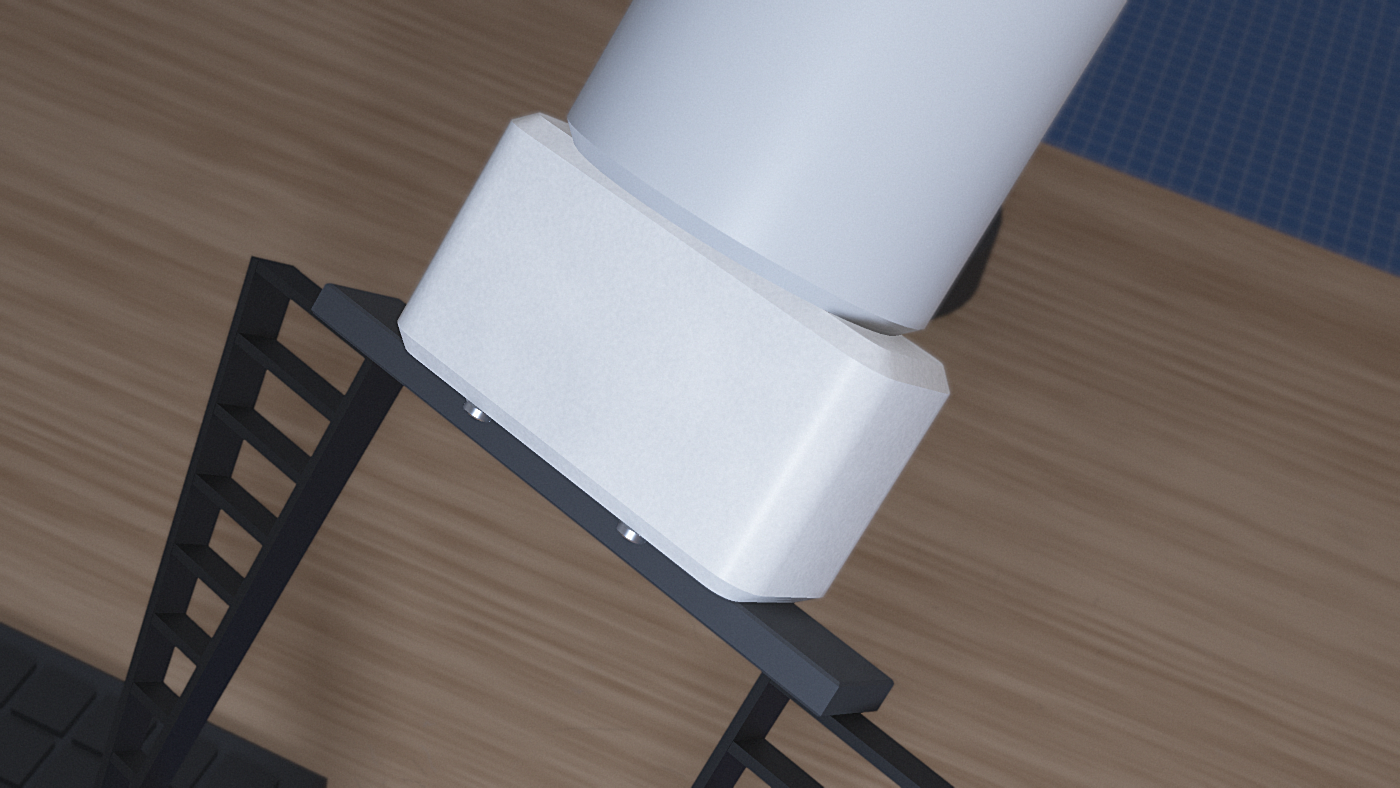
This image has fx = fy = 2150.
Quick sanity check: pixel (615,568) more than 40 cm out from the camera? Answer: Yes.
Okay, pixel (939,50) versus pixel (871,525): which one's closer to the camera? Answer: Pixel (939,50).
How much is the distance from pixel (101,88) to pixel (599,404) (cm)? Answer: About 51.9 cm.
Does pixel (101,88) sit beyond the 58 cm mark from the camera? Answer: Yes.
Please verify whether the lens is less than 20 cm from pixel (51,707). Answer: No.
What's the length of the vector from pixel (939,50) to pixel (951,291) (cm)? Answer: About 47.3 cm.
Check which of pixel (599,404) and pixel (951,291) is farther from the camera. Answer: Pixel (951,291).
how far between pixel (615,568) and pixel (871,525)
Give it in cm. Answer: About 8.9 cm.
